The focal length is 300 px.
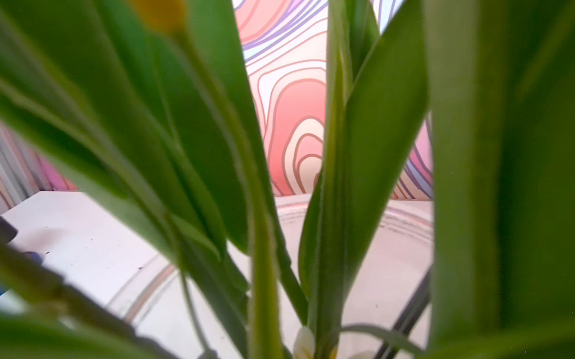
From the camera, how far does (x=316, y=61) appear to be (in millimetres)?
411

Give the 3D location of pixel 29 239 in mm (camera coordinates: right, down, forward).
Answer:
(-309, 70, 410)

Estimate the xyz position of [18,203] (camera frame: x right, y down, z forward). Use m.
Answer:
(-0.417, 0.038, 0.535)

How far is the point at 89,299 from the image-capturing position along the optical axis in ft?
0.233

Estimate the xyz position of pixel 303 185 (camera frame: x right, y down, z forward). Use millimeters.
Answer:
(30, 10, 483)

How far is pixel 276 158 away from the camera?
0.475 m

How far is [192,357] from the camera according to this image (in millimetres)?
249

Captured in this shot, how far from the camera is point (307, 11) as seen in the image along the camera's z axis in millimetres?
391

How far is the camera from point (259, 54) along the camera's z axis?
42.1 centimetres

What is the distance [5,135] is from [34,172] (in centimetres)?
6.0

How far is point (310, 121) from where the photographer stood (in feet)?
1.453

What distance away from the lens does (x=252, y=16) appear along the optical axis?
0.405 metres

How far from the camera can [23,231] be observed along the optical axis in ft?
1.400
